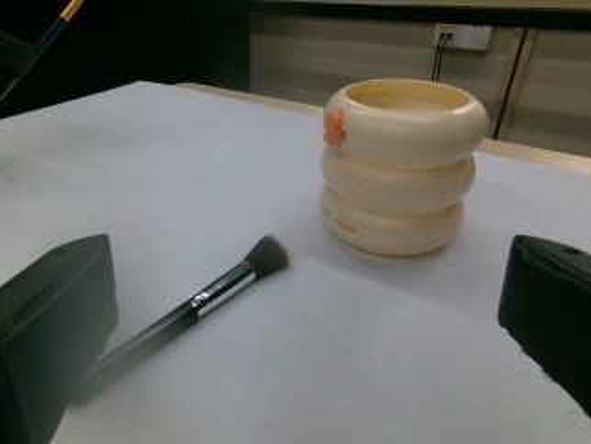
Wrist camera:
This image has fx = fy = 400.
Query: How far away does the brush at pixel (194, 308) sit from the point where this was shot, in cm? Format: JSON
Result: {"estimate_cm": 22.3}
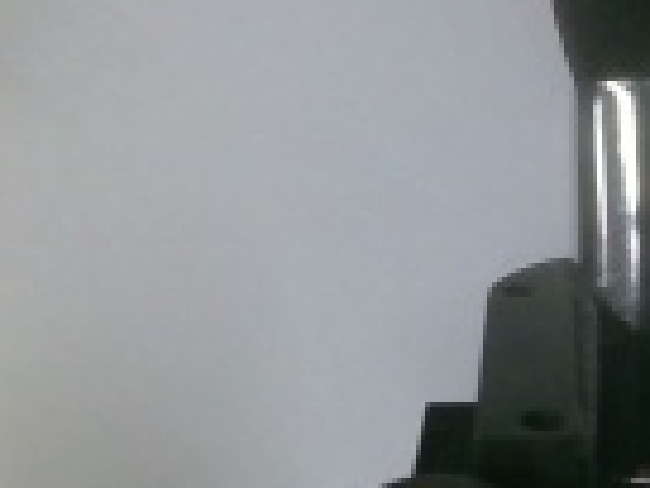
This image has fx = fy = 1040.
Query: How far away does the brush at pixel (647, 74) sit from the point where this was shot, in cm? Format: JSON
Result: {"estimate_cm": 7.5}
